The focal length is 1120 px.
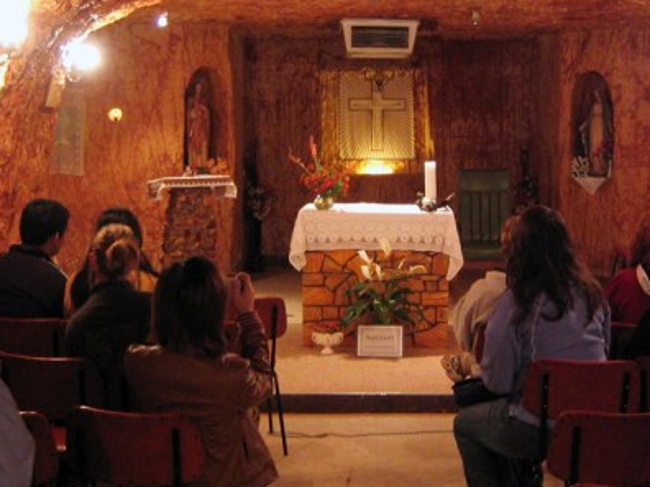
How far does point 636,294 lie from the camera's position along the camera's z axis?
4.89 meters

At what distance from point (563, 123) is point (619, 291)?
7159 millimetres

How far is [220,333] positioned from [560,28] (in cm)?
925

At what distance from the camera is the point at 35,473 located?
3.33 meters

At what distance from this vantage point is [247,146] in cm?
1268

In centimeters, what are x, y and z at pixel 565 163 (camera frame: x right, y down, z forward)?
(258, -86, 1195)

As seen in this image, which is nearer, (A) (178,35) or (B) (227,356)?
(B) (227,356)

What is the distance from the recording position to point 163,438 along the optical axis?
3.22m

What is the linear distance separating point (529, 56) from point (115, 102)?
4969 millimetres

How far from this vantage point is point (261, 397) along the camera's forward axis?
10.9 feet

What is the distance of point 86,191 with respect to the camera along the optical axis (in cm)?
1068

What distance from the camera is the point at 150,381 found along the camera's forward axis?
10.8 feet

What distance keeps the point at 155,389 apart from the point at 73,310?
1596 mm

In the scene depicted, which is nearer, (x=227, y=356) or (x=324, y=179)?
(x=227, y=356)

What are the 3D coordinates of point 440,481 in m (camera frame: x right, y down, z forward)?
(0.54, 1.11, 5.21)

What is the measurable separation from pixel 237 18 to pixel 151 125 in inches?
53.5

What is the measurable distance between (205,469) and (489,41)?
10.4 m

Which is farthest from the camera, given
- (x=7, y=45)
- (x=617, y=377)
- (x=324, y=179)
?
(x=324, y=179)

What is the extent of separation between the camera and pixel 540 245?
3.75m

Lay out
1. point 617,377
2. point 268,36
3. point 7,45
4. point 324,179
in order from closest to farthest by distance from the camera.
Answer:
point 617,377 < point 7,45 < point 324,179 < point 268,36

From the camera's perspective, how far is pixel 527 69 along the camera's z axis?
42.8 ft

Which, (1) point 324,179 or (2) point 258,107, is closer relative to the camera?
(1) point 324,179

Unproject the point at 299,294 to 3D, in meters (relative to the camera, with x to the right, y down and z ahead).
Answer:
(-0.24, 0.49, 10.74)
